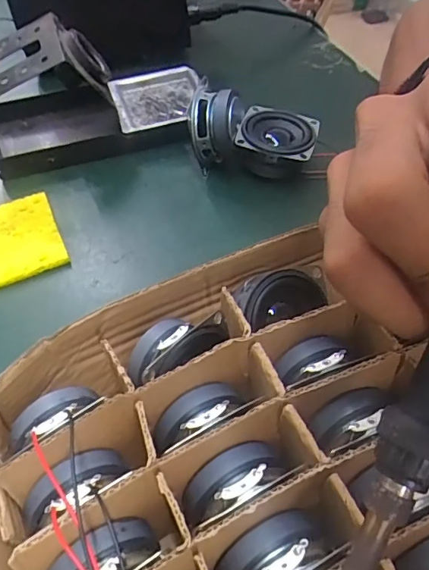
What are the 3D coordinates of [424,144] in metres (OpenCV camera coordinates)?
(0.063, -0.042, 0.147)

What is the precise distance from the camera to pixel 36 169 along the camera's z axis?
0.35 metres

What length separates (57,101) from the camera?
1.259ft

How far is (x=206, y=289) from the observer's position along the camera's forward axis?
253 millimetres

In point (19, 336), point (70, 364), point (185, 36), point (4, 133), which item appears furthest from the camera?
point (185, 36)

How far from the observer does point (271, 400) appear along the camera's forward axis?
19.4 centimetres

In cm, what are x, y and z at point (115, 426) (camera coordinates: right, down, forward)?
(-4.1, 5.8, 20.1)

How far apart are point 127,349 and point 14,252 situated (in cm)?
11.2

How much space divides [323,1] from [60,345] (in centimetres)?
97.2

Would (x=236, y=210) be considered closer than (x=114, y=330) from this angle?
No

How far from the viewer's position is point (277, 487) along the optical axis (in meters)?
0.17

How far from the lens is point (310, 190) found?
1.109 ft

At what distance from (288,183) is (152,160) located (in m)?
0.10

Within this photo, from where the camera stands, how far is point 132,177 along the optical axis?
0.35 meters

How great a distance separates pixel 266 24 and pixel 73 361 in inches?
14.57

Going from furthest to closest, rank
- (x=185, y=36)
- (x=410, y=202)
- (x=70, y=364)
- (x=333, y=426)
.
1. (x=185, y=36)
2. (x=70, y=364)
3. (x=333, y=426)
4. (x=410, y=202)

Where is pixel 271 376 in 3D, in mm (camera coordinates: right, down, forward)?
(23, 37, 199)

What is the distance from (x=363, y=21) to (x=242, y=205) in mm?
1758

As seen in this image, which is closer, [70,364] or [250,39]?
[70,364]

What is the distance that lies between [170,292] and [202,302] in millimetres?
23

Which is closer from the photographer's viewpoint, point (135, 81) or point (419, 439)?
point (419, 439)

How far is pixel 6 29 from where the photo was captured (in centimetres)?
42.5

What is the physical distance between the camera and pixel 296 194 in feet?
1.11
